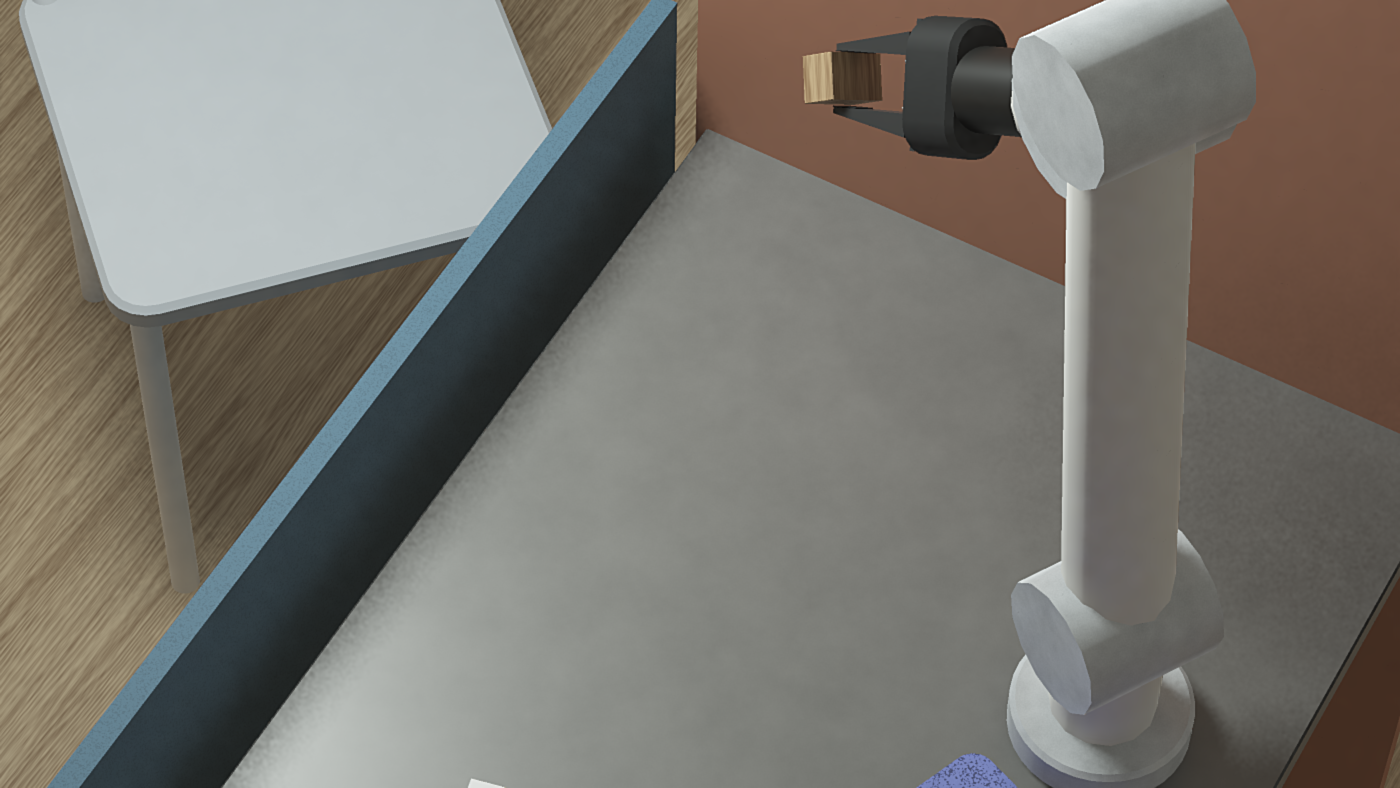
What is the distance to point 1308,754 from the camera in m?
3.693

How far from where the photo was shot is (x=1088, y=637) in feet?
9.651

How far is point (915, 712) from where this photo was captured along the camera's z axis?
313.0cm

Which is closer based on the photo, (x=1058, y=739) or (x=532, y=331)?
(x=1058, y=739)

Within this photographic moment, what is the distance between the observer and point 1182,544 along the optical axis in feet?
9.781

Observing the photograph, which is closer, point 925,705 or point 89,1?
point 925,705

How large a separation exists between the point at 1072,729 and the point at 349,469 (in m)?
0.587

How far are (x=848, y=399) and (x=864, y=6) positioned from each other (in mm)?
315

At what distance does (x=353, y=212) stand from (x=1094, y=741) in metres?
1.012

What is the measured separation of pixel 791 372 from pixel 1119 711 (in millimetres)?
446

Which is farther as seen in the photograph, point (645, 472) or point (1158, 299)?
point (645, 472)

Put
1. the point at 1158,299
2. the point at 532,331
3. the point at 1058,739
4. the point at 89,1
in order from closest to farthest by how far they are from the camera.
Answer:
the point at 1158,299
the point at 1058,739
the point at 532,331
the point at 89,1

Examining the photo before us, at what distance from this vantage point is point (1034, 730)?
3081mm

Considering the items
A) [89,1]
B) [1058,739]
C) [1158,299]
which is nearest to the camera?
[1158,299]

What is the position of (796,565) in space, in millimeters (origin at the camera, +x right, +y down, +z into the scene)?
(75, 133, 3208)

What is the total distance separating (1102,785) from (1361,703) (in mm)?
597

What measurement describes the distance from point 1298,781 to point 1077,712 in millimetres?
795

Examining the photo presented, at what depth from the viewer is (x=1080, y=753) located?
3.069m

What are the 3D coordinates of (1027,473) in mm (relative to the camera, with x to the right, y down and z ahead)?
(259, 63, 3263)

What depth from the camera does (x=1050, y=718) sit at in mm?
3087

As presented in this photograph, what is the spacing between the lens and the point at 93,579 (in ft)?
13.351

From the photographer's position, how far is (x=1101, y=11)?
2.594 metres

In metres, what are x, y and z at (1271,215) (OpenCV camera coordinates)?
(0.440, -0.137, 3.177)
